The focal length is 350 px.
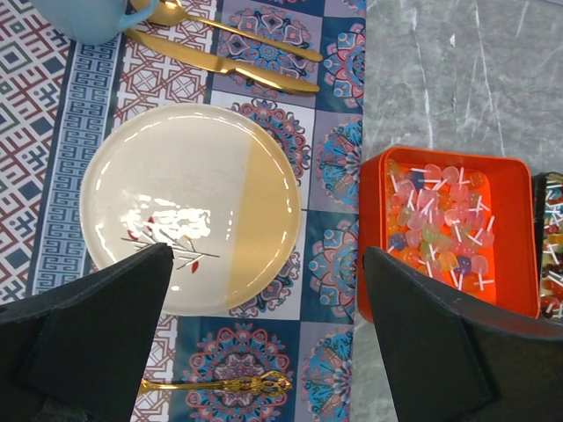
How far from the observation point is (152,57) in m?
0.35

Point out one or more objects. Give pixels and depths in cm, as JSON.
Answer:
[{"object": "plate", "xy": [177, 176], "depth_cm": 33.8}]

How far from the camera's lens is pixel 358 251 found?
0.37 metres

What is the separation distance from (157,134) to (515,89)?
47.0cm

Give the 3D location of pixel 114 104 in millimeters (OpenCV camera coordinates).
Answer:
(-164, -108, 339)

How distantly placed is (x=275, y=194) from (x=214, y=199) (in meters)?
0.06

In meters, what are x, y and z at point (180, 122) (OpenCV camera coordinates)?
(-0.100, -0.091, 0.344)

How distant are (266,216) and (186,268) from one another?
94 millimetres

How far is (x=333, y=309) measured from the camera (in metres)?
0.36

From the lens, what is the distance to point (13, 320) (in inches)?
2.64

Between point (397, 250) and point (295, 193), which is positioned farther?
point (397, 250)

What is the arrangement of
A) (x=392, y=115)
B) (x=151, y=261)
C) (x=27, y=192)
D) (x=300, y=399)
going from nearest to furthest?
(x=151, y=261) < (x=27, y=192) < (x=300, y=399) < (x=392, y=115)

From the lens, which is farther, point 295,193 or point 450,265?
point 450,265

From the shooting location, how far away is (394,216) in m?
0.39

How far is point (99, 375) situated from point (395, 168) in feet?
1.18

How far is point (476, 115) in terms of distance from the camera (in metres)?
0.44

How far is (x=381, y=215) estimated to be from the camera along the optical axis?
1.116 feet

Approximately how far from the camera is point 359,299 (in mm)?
371
